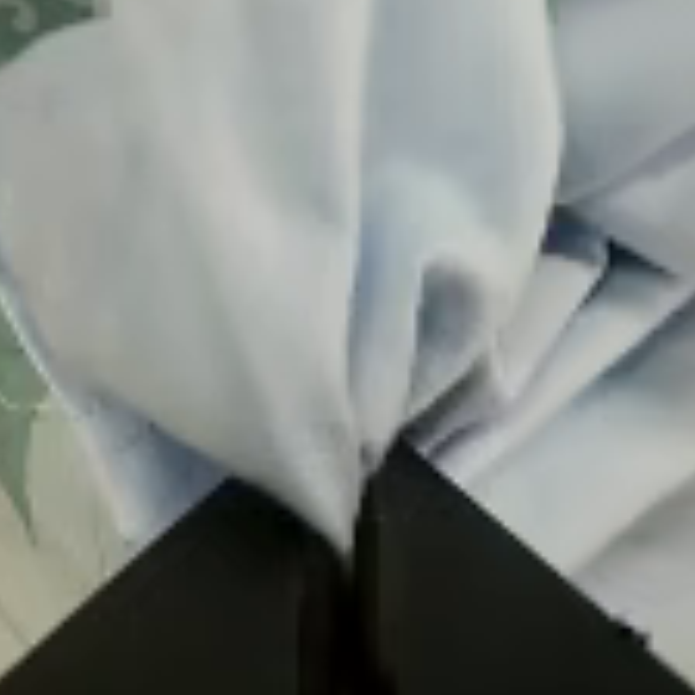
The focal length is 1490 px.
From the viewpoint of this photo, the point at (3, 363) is 8.0 in away.
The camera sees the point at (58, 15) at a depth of 7.6 in.
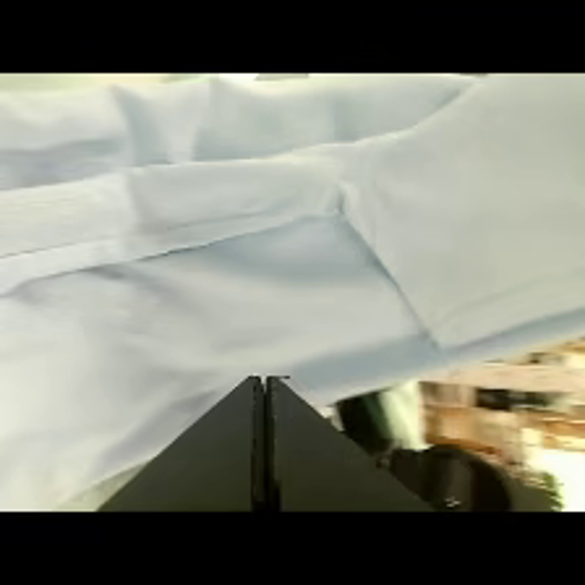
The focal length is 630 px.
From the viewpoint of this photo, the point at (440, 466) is 20.3 in away.
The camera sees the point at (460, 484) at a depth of 19.7 in.
